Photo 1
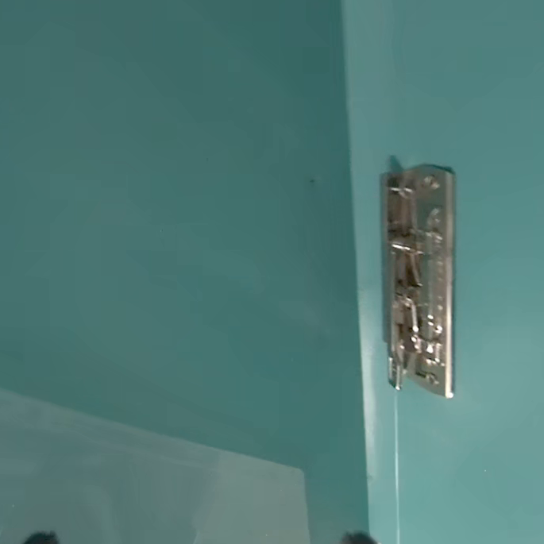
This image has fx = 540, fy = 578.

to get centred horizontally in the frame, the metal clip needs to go left.
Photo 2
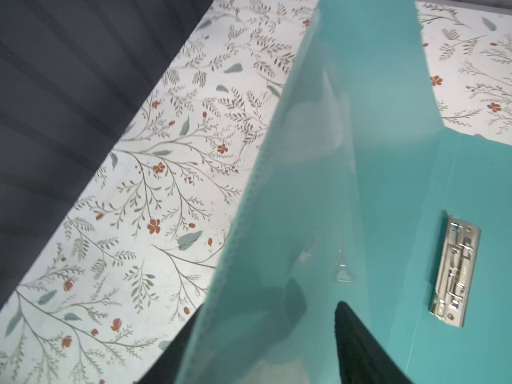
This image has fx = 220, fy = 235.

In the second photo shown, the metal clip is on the right.
